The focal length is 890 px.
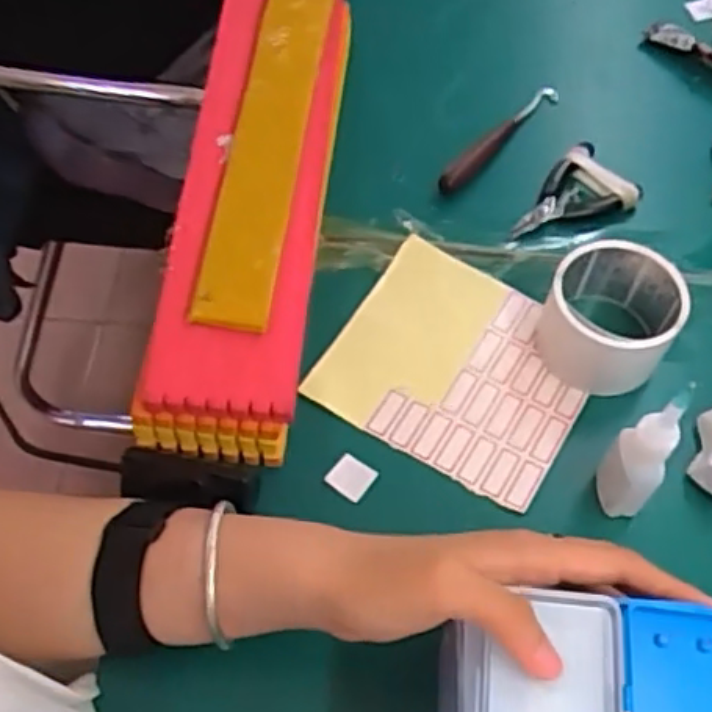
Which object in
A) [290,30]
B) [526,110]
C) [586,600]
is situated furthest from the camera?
[526,110]

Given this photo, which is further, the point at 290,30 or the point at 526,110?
the point at 526,110

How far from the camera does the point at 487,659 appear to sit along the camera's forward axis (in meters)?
0.336

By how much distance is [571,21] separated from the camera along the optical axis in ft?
2.358

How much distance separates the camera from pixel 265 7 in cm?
63.8

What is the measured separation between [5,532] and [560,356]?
0.326 m

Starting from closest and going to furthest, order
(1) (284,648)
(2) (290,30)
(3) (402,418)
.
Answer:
(1) (284,648), (3) (402,418), (2) (290,30)

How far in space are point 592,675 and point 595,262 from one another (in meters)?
0.265

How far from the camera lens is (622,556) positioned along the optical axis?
14.65 inches

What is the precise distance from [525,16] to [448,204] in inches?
8.60

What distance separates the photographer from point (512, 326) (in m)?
0.554

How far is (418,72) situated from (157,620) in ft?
1.546

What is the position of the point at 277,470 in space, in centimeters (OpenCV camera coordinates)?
(-4.3, 6.4, 49.6)

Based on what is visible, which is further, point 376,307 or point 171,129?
point 171,129

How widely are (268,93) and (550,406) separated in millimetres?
264

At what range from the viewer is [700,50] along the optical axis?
0.686 meters

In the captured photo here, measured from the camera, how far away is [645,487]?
1.452ft

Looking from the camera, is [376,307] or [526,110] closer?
[376,307]

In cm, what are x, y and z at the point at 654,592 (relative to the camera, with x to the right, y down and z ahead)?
(12.5, 9.8, 36.3)

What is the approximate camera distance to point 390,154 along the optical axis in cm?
63.2

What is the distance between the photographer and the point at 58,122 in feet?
3.132

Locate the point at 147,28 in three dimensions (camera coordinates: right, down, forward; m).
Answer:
(-0.191, -0.299, 0.849)

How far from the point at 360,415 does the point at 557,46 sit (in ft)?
1.210
